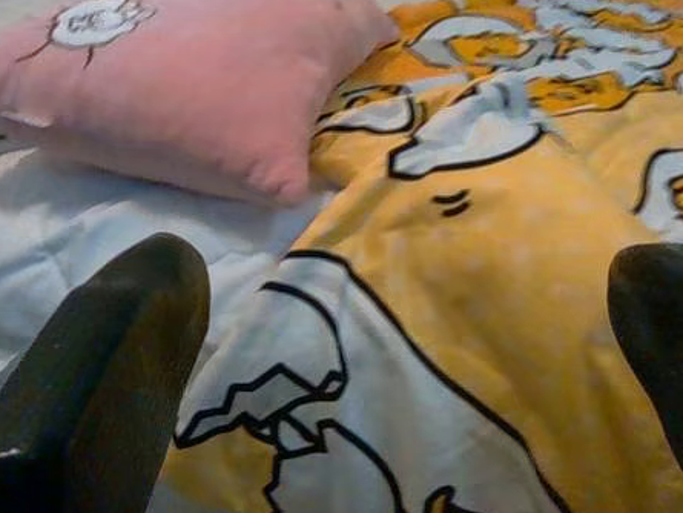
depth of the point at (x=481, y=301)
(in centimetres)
34.8
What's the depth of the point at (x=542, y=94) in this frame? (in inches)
23.1
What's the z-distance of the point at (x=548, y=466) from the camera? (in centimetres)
35.1
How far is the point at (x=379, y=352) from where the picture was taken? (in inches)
14.4
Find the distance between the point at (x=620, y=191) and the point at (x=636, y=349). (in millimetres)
371
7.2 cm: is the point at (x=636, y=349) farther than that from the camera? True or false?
true
